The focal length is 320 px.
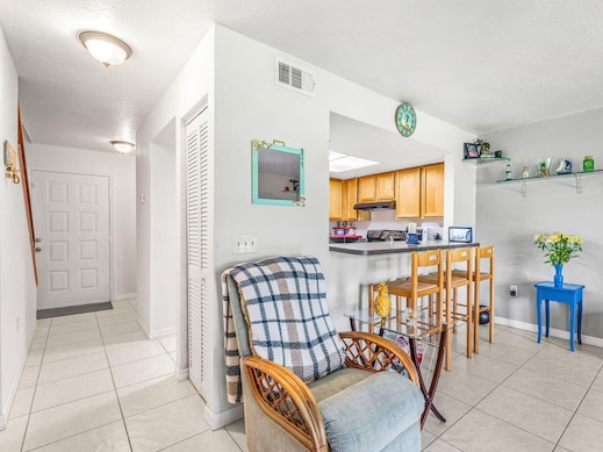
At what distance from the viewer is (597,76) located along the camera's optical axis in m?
2.40

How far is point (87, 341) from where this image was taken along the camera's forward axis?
3610 mm

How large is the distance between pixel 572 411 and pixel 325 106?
2.76 m

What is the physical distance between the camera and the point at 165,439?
1962mm

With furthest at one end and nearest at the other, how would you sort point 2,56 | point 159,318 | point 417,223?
point 417,223
point 159,318
point 2,56

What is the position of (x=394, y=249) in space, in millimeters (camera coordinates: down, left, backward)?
(185, -762, -2531)

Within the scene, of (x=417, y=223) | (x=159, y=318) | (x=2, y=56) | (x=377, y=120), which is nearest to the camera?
(x=2, y=56)

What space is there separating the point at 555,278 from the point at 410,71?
2625 mm

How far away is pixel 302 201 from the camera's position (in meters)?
2.30

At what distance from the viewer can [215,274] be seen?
6.52 ft

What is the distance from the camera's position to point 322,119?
2.41 metres

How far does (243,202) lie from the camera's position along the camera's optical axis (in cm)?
207

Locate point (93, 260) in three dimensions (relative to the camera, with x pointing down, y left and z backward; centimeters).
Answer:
(55, 329, -533)

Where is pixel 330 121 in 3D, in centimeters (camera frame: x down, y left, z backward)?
(-92, -26, -273)

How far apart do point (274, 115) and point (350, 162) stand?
263cm

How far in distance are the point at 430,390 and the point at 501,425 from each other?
50 centimetres

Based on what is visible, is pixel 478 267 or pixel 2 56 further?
pixel 478 267

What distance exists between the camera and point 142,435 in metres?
2.01

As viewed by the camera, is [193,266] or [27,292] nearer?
[193,266]

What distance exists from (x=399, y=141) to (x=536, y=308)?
2527 millimetres

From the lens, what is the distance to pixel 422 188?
4.54 metres

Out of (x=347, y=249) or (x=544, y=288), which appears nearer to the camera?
(x=347, y=249)

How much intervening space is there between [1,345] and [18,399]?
63 cm
